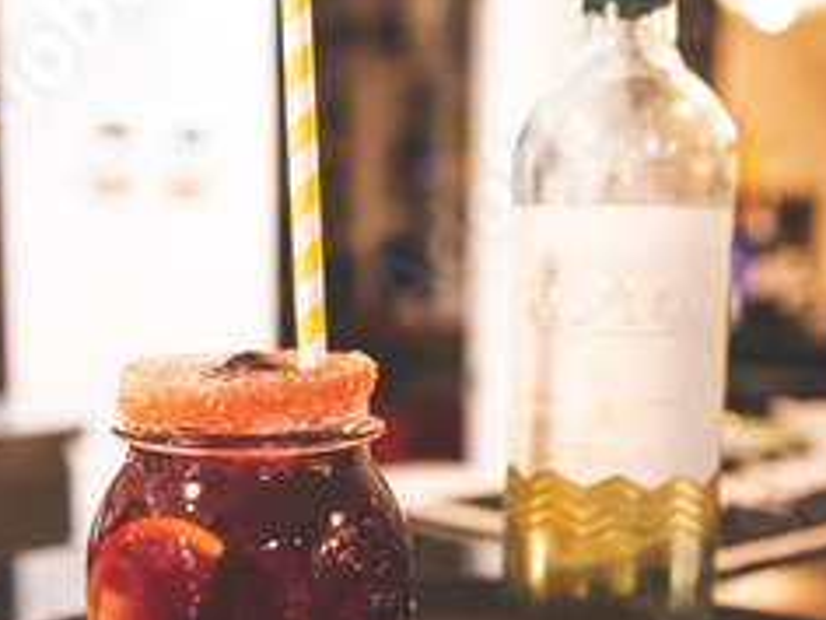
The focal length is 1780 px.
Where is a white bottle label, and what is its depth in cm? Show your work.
Location: (621, 341)
Endpoints: (614, 474), (624, 204)
Size in the image = sqrt((624 - 614)^2 + (474 - 204)^2) = 270 px
True size ≈ 8.2 cm
Depth = focal length * true size / size in the image = 1780 * 8.2 / 270 = 54.1 cm
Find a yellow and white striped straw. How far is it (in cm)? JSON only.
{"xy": [302, 166], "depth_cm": 49.3}
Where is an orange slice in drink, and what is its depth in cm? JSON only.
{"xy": [145, 597], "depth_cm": 47.4}
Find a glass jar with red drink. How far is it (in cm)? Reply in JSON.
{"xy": [250, 618], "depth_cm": 46.7}
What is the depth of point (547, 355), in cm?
55.2
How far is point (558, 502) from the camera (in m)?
0.563
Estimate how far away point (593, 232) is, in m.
0.540
